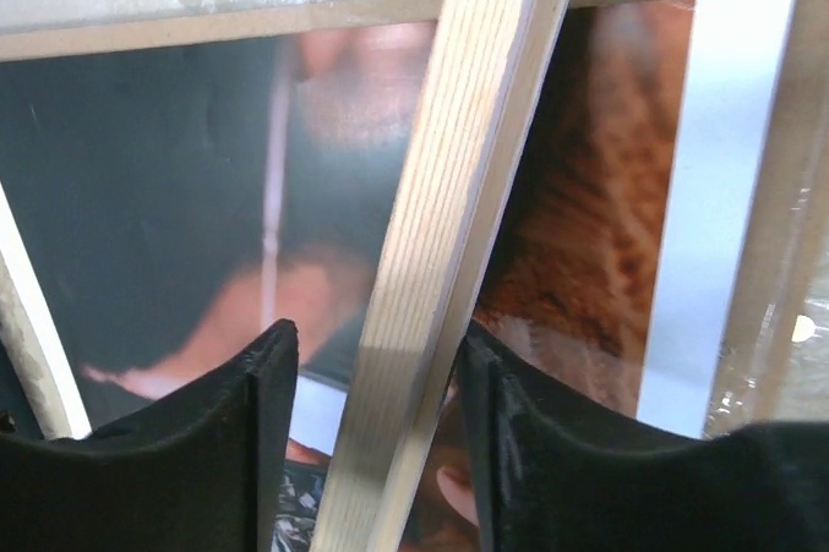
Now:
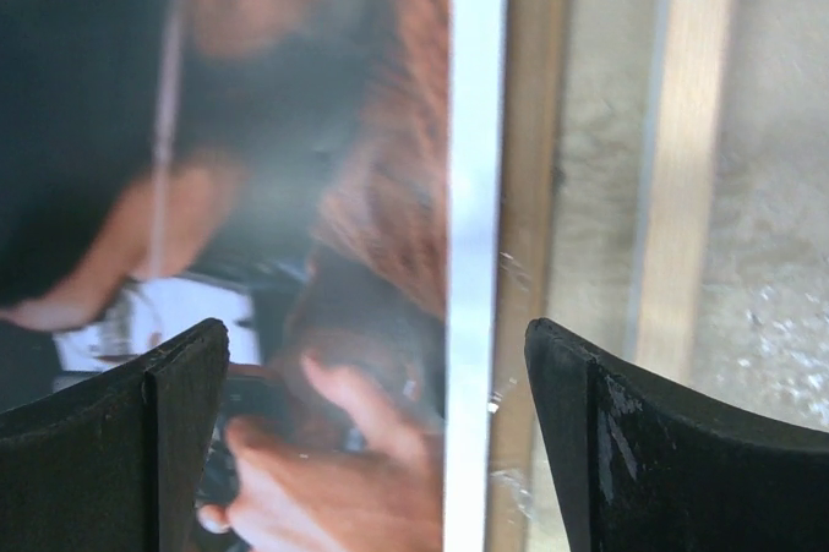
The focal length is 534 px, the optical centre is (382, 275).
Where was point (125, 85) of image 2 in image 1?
[223, 166]
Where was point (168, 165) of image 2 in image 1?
[277, 257]
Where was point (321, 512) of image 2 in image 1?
out of view
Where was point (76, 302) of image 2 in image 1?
[182, 377]
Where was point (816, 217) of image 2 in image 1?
out of view
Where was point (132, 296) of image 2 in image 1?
hidden
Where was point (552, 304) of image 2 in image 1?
hidden
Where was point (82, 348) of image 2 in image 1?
hidden
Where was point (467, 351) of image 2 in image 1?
hidden
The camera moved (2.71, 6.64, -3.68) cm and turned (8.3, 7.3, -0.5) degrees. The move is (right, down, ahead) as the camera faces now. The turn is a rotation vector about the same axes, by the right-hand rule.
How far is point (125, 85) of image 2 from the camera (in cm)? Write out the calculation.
In image 1: (223, 166)
Lens distortion: small
Without the rotation = (223, 166) rotated by (-8.3, -7.3, 0.5) degrees = (150, 240)
Parallax in y = 240 − 85 = 155 px
Pixels from centre = 240 − 275 = -35 px
Depth = (focal length × move down − pixels from centre × move ahead) ÷ parallax = (534 × 6.64 − (-35) × (-3.68)) ÷ 155 = (3545.76 − 128.8) ÷ 155 = 3416.96 ÷ 155 = 22.0 cm
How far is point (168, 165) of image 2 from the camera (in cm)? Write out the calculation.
In image 1: (277, 257)
Lens distortion: small
Without the rotation = (277, 257) rotated by (-8.3, -7.3, 0.5) degrees = (203, 334)
Parallax in y = 334 − 165 = 169 px
Pixels from centre = 334 − 275 = 59 px
Depth = (focal length × move down − pixels from centre × move ahead) ÷ parallax = (534 × 6.64 − 59 × (-3.68)) ÷ 169 = (3545.76 − (-217.12)) ÷ 169 = 3762.88 ÷ 169 = 22.3 cm
